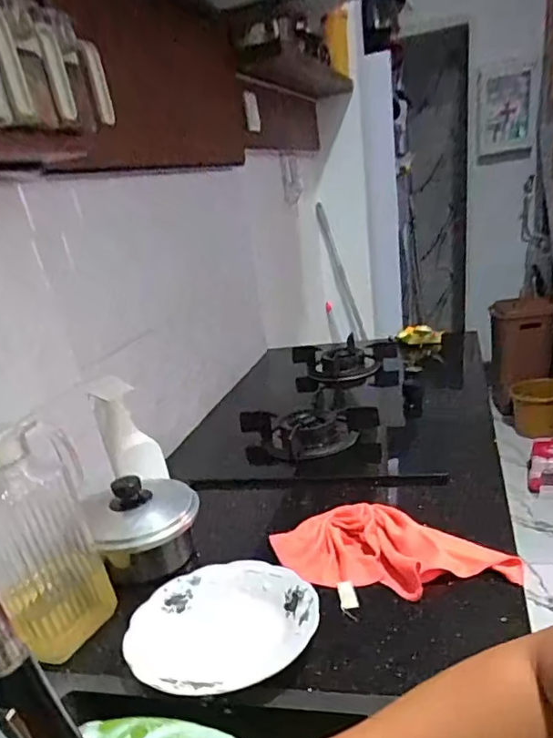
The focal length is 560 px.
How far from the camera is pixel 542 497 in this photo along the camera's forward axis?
227.3cm

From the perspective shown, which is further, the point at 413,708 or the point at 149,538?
the point at 149,538

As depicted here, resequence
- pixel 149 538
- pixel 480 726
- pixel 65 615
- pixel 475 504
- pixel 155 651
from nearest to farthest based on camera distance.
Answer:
pixel 480 726
pixel 155 651
pixel 65 615
pixel 149 538
pixel 475 504

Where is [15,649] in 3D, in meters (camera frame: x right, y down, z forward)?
(-0.139, 0.151, 0.273)

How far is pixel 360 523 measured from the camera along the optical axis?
73.7cm

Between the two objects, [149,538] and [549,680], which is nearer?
[549,680]

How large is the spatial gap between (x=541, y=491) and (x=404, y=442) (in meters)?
1.41

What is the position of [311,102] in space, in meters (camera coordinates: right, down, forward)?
(0.128, -0.819, 2.238)

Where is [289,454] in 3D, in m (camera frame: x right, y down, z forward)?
(0.026, 0.171, 1.019)

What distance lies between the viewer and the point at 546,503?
2.22 meters

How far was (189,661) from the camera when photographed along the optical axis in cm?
53.0

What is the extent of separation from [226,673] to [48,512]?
26.4 cm

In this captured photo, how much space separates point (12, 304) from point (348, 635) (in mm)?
544

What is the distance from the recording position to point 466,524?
0.78 meters

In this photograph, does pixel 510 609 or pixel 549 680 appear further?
pixel 510 609

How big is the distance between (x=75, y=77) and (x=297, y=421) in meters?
0.60

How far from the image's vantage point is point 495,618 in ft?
1.82

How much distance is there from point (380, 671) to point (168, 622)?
0.25 m

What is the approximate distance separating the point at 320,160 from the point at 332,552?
219.4cm

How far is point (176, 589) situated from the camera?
25.02 inches

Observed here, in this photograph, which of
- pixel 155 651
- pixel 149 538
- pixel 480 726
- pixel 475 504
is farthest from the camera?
pixel 475 504

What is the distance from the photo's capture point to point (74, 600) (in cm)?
61.8

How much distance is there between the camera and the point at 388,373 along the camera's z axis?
145.9cm
